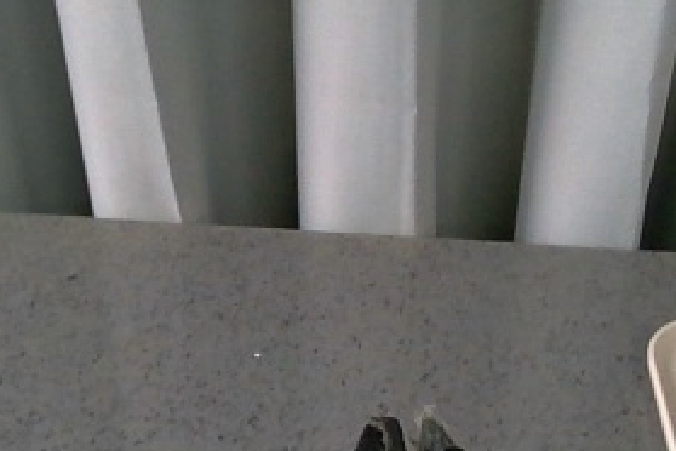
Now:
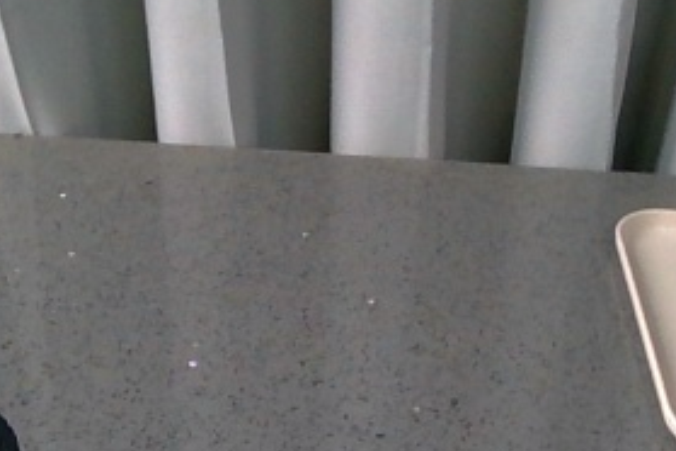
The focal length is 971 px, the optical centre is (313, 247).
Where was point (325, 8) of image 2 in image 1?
[286, 58]
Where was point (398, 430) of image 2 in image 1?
out of view
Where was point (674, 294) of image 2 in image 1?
out of view
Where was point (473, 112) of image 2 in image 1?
[470, 180]
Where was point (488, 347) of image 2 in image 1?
out of view
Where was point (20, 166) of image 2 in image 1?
out of view
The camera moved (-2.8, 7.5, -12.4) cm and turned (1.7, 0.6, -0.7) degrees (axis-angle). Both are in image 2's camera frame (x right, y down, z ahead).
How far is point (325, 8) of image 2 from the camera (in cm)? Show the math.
Match in image 1: (286, 58)
Lens distortion: small
Corrected for the turn = (286, 58) rotated by (-1.7, -0.6, 0.7) degrees = (278, 87)
Disparity in y = 87 - 8 = 79 px
Pixels from centre = 87 - 247 = -160 px
Depth = (focal length * move down - pixels from centre * move ahead) / disparity = (971 * 7.5 - (-160) * (-12.4)) / 79 = (7282.5 - 1984) / 79 = 5298.5 / 79 = 67.1 cm
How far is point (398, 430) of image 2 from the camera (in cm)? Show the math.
Match in image 1: out of view, so can't triangulate
Depth by eye ~ 44.7 cm
